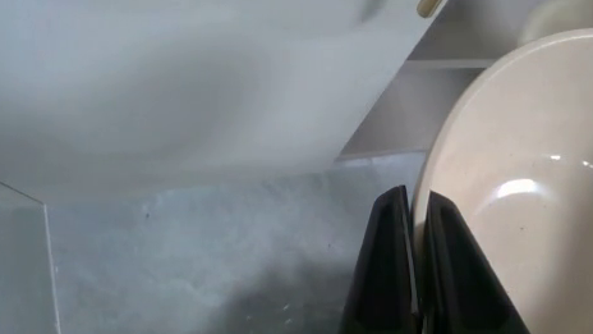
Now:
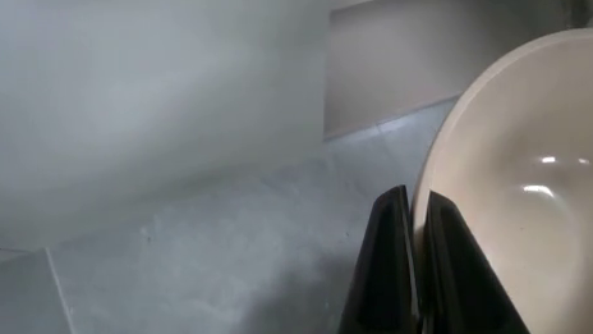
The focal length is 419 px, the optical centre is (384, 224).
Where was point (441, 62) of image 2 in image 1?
[436, 116]
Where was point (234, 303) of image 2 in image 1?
[216, 289]
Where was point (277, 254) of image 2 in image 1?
[264, 251]
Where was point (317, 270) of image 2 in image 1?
[297, 272]
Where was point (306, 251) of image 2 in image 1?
[290, 253]
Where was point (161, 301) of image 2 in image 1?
[148, 275]
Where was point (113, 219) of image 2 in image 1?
[130, 190]
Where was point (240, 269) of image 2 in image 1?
[228, 258]
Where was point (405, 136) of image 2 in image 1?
[392, 170]
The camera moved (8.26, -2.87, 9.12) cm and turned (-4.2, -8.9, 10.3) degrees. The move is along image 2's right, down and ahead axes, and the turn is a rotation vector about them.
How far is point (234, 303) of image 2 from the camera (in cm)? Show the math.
Match in image 1: (216, 289)
Lens distortion: small
Corrected for the turn = (216, 289) rotated by (4.2, 8.9, -10.3) degrees = (299, 277)
Parallax in x = 299 - 234 = 65 px
Pixels from centre = 299 - 384 = -85 px
Depth = (focal length * move right - pixels from centre * move ahead) / parallax = (419 * 8.26 - (-85) * 9.12) / 65 = (3460.94 - (-775.2)) / 65 = 4236.14 / 65 = 65.2 cm
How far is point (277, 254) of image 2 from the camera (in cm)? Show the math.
Match in image 1: (264, 251)
Lens distortion: small
Corrected for the turn = (264, 251) rotated by (4.2, 8.9, -10.3) degrees = (336, 235)
Parallax in x = 336 - 277 = 59 px
Pixels from centre = 336 - 384 = -48 px
Depth = (focal length * move right - pixels from centre * move ahead) / parallax = (419 * 8.26 - (-48) * 9.12) / 59 = (3460.94 - (-437.76)) / 59 = 3898.7 / 59 = 66.1 cm
